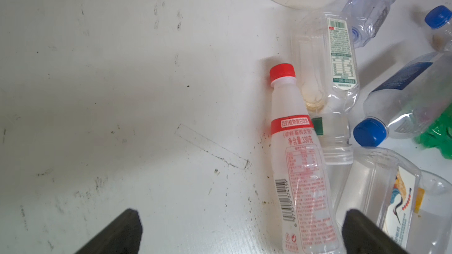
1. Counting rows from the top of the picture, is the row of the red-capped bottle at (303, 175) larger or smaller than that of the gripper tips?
The row number is smaller for the red-capped bottle at (303, 175).
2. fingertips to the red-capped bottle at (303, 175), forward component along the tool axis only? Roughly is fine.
Roughly 8 cm ahead of the tips.
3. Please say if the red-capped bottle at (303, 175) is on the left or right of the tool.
Right, judging by the image.
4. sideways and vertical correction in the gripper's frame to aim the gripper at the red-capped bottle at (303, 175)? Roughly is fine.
It's 6 cm to the right and 5 cm down in the gripper's frame.
